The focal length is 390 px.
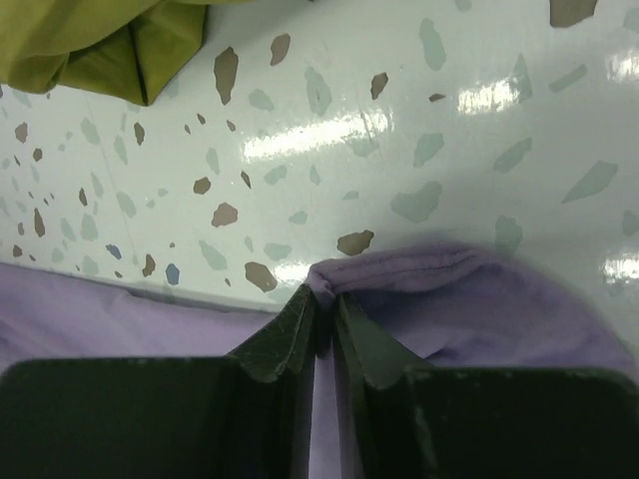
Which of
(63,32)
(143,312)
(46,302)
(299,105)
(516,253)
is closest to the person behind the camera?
(63,32)

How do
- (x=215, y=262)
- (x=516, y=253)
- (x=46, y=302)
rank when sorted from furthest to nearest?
1. (x=46, y=302)
2. (x=215, y=262)
3. (x=516, y=253)

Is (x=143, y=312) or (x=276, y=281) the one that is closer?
(x=276, y=281)

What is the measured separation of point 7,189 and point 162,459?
0.383 m

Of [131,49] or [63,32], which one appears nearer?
[63,32]

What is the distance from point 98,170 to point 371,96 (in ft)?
0.631

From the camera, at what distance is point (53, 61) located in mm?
134

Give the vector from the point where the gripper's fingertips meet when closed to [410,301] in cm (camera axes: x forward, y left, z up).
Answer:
(1.3, -3.6, -0.5)

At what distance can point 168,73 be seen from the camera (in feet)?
0.635

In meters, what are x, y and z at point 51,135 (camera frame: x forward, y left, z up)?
(0.265, 0.189, 0.076)

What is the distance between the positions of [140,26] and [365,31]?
0.358 ft

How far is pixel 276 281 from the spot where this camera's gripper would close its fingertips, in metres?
0.064

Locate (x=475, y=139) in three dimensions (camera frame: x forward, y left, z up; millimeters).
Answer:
(142, -54, 39)

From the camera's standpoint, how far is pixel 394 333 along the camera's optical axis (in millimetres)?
168

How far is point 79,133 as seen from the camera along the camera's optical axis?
0.250 m

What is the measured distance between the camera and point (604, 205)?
0.426 ft

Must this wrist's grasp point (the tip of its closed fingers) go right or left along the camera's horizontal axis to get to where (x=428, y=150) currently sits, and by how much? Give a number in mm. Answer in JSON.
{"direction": "right", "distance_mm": 41}

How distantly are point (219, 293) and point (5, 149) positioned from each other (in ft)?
0.724

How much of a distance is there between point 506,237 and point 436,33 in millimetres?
78

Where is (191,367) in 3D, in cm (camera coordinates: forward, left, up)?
(3.4, 1.2, -1.1)

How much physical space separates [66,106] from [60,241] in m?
0.109

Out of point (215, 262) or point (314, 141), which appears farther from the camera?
point (215, 262)

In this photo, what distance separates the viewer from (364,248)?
0.582 feet

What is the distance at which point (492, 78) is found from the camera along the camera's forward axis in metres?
0.134

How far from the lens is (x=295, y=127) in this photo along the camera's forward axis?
0.576 feet

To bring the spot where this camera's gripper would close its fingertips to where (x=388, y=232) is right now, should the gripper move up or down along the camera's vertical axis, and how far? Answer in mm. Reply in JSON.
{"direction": "up", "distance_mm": 24}

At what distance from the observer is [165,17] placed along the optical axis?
151mm
